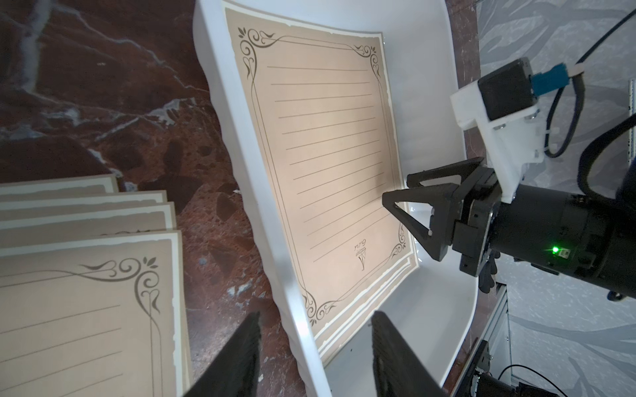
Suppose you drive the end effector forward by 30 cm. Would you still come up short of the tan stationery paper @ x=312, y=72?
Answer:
No.
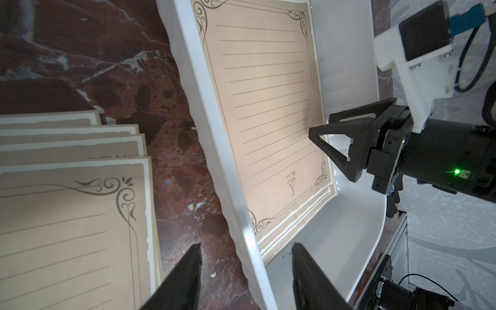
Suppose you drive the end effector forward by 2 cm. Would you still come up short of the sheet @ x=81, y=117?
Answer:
Yes.
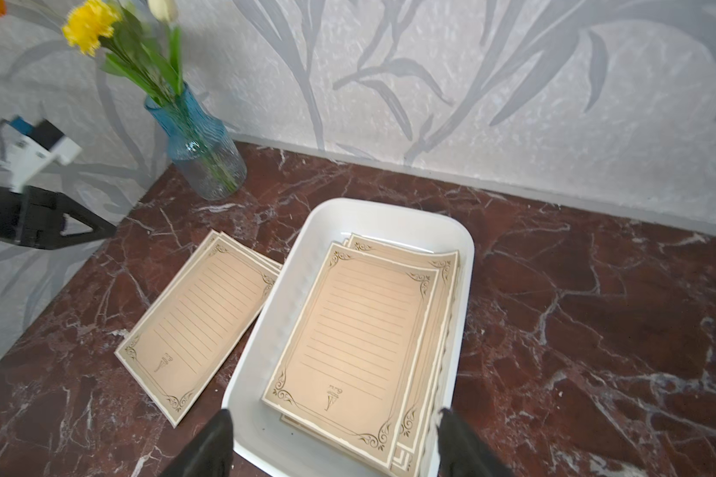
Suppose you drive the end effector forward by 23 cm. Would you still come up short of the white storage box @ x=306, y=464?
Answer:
No.
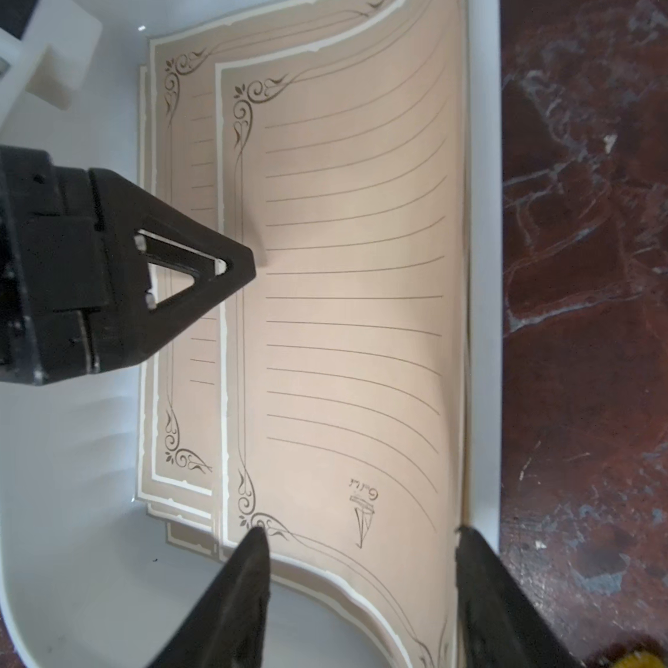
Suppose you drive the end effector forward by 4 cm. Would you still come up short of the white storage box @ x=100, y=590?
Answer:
Yes.
